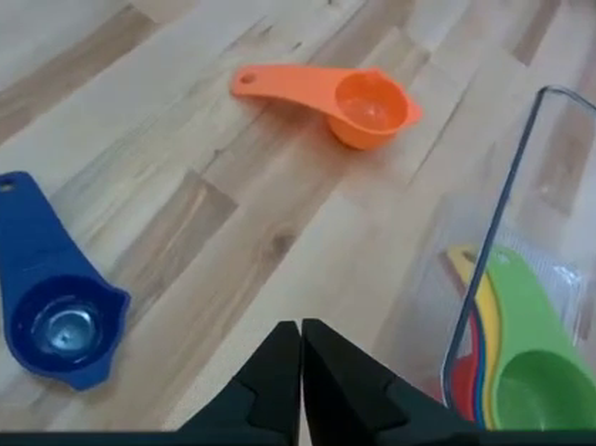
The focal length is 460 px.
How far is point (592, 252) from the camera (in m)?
0.384
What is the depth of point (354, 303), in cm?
29.9
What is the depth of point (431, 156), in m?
0.373
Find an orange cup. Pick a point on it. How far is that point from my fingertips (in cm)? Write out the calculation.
Where the fingertips would meet: at (298, 341), depth ≈ 11.0 cm
Orange cup: at (363, 101), depth ≈ 34.9 cm
Ahead = object depth − fingertip depth = 34.9 − 11.0 = 23.9 cm
Right of the fingertips ≈ 7.1 cm
Down from the fingertips ≈ -14.0 cm
Total distance = √(ahead² + right² + down²) = √(23.9² + 7.1² + (-14.0)²) = 28.6 cm
